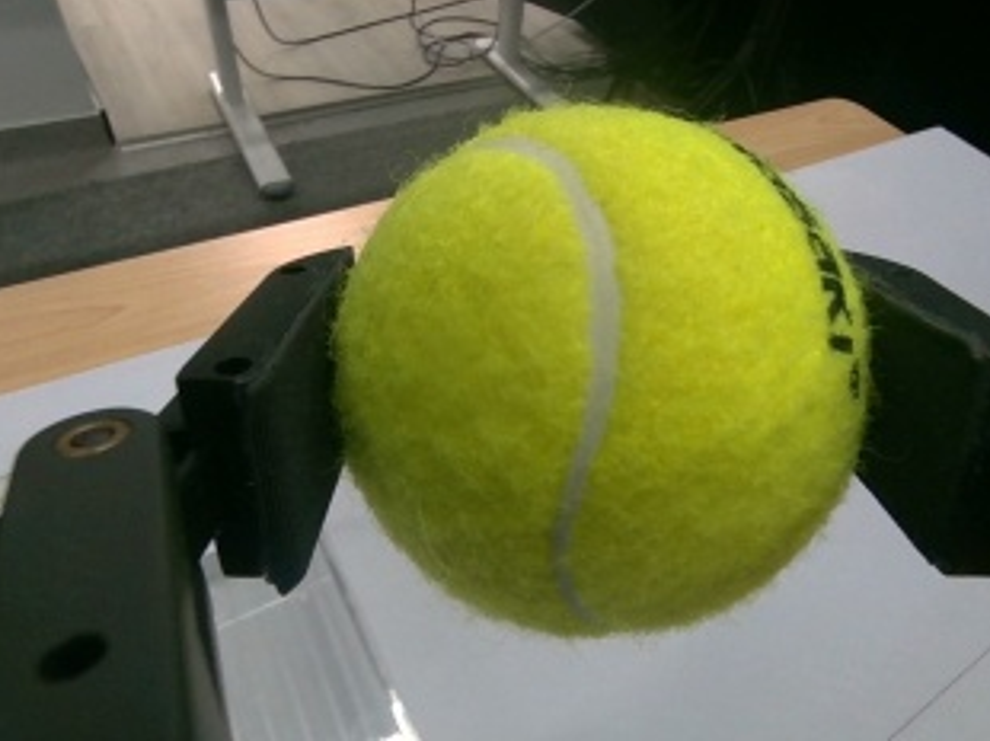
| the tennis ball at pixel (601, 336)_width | 0.067 m |
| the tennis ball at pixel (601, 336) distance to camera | 0.074 m |
